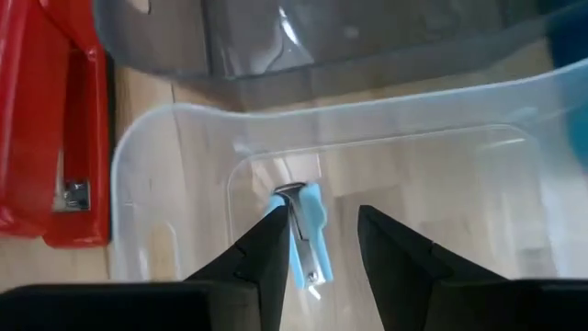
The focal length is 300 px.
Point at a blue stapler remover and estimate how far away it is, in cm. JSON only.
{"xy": [297, 196], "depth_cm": 14.5}
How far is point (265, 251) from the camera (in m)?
0.070
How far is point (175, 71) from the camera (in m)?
0.104
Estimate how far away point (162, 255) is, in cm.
17.8
